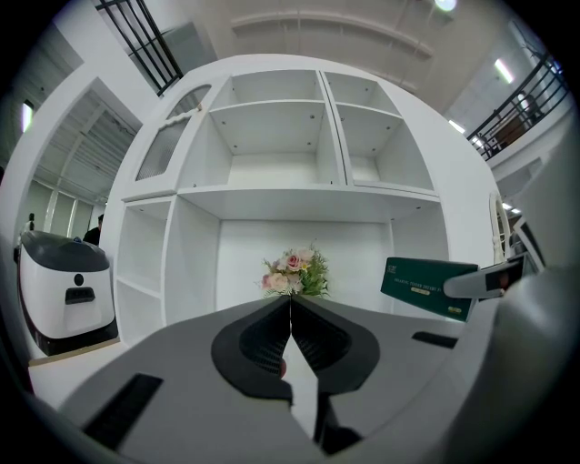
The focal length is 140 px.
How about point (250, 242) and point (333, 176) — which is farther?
point (250, 242)

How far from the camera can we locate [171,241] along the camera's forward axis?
0.875 feet

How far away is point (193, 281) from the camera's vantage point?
0.34 metres

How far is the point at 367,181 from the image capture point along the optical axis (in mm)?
267

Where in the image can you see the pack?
(428, 287)

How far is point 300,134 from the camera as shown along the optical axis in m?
0.45

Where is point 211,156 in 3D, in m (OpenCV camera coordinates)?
(-0.272, -0.264, 0.401)

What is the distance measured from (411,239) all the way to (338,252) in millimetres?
257

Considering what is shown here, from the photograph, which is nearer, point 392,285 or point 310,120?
point 392,285

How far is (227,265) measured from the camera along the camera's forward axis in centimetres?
48.7

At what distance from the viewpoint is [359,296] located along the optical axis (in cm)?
44.5

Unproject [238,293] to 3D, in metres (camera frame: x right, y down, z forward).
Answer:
(-0.189, 0.227, 0.464)

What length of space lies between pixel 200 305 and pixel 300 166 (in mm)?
634

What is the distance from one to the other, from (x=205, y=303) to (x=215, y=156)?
0.52 metres

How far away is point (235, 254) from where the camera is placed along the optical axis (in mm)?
494

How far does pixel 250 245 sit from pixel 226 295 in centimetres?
21.3

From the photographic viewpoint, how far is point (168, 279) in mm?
251

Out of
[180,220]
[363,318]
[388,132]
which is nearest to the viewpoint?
[363,318]
